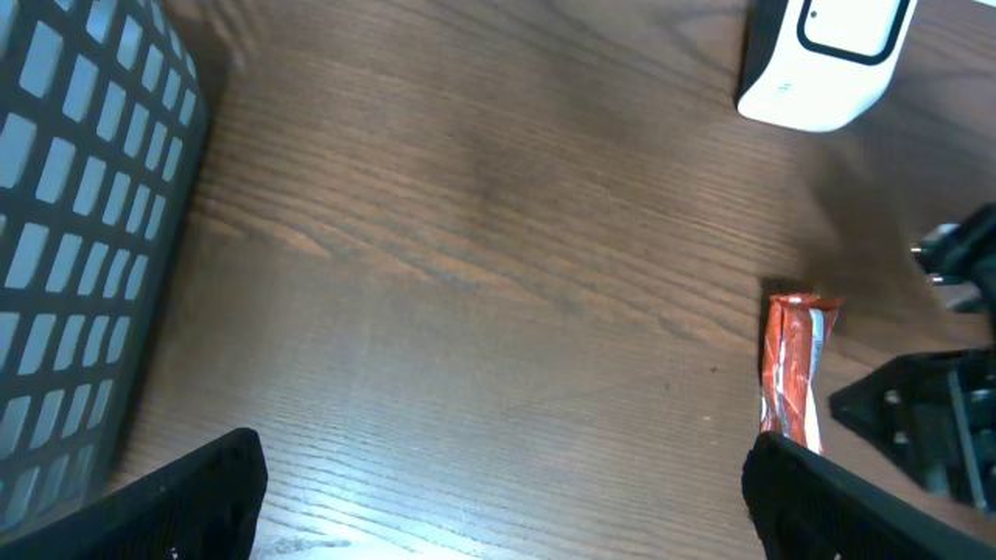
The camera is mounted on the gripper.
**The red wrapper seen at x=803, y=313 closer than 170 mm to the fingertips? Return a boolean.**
false

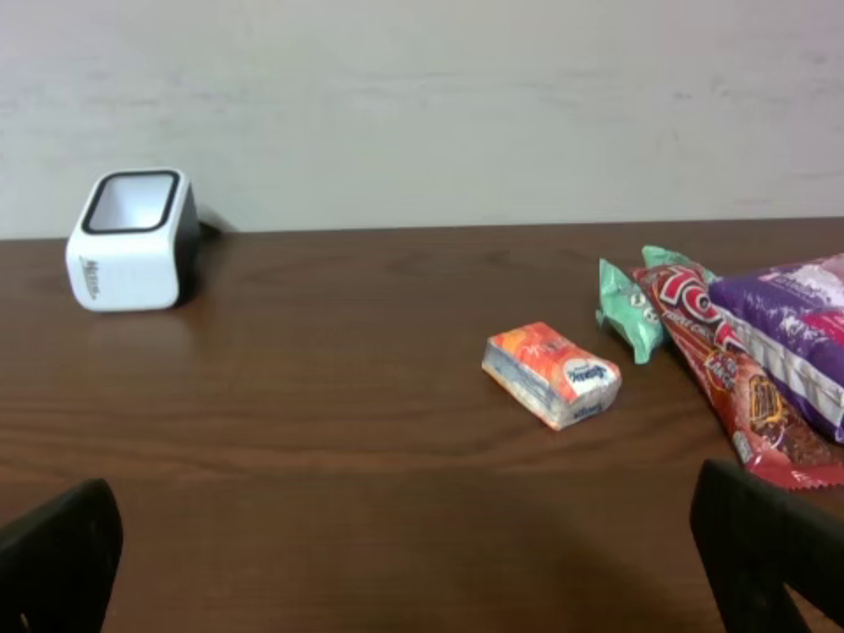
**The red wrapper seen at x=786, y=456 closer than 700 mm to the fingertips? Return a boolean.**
true

